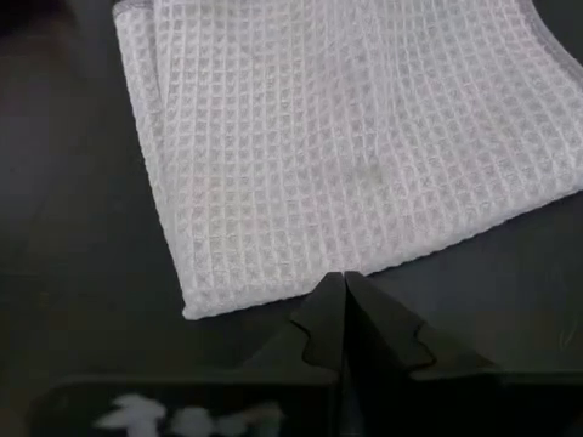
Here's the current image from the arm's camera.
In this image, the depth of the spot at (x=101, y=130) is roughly 20.7 cm.
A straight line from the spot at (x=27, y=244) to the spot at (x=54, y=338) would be 4.9 cm long.
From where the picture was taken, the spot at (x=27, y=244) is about 19.4 cm away.
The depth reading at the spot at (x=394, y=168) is 17.2 cm.
